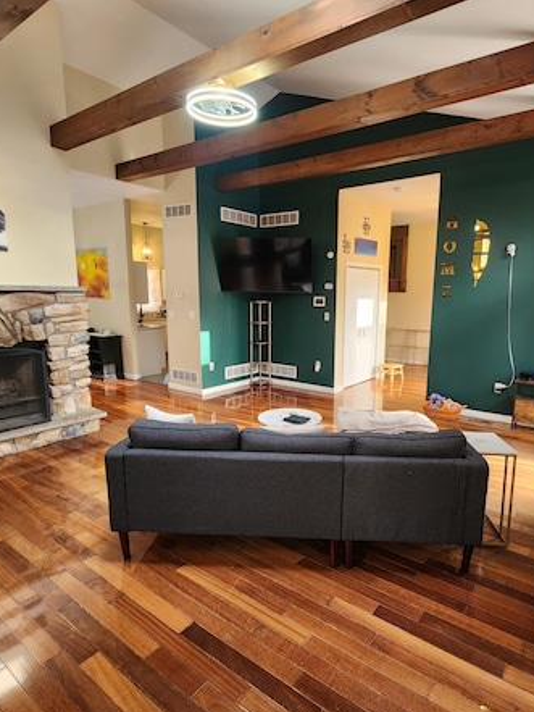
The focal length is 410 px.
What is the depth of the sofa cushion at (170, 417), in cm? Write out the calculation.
Endpoints: (144, 411), (196, 421)
Real size ≈ 33.0 cm
Size in the image = √((196 − 144)² + (421 − 411)²) = 53 px
Distance = focal length × real size / size in the image = 410 × 33.0 / 53 = 255.3 cm
